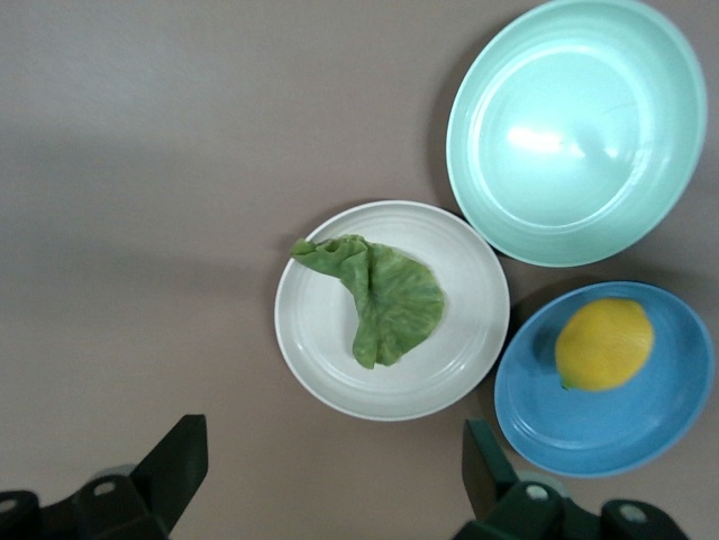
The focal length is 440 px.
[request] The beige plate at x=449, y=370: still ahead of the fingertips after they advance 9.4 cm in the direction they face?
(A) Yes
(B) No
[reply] (A)
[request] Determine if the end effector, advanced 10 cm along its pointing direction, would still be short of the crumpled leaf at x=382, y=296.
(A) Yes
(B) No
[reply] (A)
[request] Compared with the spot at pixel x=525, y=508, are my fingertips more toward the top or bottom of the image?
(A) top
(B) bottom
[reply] (A)
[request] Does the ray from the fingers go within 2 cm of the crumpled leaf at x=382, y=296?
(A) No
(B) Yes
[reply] (A)
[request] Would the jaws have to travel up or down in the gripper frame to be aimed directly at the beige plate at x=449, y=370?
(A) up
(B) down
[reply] (B)
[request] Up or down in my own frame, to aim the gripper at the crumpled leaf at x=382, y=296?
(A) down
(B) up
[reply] (B)
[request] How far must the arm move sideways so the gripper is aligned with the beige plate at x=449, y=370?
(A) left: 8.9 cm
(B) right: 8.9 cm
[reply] (B)
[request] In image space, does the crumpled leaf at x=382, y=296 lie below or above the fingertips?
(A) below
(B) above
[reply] (B)
